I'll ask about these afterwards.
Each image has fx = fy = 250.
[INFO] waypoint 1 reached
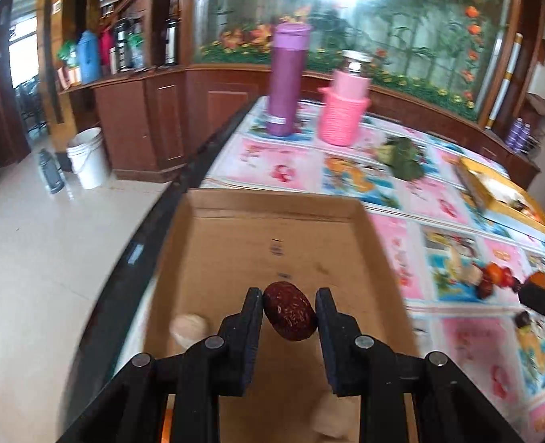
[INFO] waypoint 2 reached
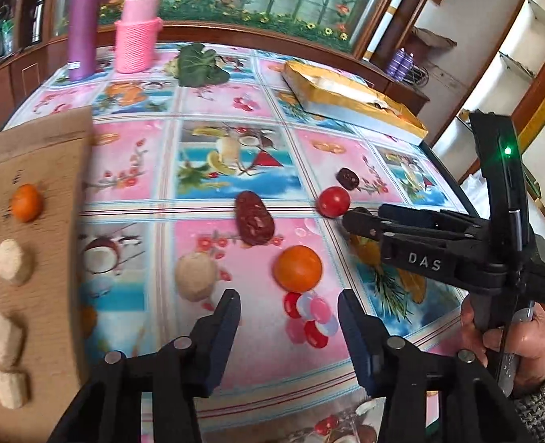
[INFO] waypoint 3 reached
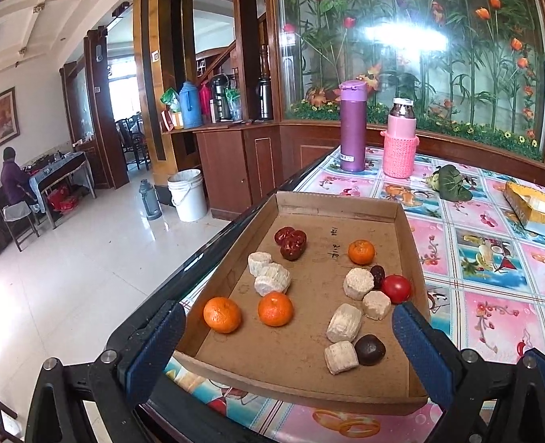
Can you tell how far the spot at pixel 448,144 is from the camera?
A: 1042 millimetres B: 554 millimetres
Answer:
A: 1042 millimetres
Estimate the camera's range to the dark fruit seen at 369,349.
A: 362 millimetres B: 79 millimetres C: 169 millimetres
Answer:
C: 169 millimetres
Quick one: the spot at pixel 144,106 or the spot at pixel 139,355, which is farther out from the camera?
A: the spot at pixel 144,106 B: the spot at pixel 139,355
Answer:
A: the spot at pixel 144,106
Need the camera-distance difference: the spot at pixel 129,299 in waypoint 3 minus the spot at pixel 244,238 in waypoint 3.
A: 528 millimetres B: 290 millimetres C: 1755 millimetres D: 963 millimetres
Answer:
D: 963 millimetres
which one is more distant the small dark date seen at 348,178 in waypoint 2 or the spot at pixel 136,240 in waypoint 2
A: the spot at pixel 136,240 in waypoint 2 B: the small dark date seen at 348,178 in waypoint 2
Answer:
B: the small dark date seen at 348,178 in waypoint 2
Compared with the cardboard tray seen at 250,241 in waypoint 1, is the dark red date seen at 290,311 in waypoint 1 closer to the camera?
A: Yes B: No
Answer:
A: Yes
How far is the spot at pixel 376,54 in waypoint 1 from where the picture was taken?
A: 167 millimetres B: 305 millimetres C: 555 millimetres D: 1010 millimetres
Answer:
D: 1010 millimetres
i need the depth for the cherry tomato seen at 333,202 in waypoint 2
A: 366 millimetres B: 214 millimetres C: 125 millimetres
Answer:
B: 214 millimetres
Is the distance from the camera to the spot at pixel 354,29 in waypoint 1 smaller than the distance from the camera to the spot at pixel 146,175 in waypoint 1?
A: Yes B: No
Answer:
A: Yes
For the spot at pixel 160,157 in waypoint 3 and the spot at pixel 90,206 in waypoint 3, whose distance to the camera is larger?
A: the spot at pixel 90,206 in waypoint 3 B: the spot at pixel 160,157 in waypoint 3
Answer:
A: the spot at pixel 90,206 in waypoint 3
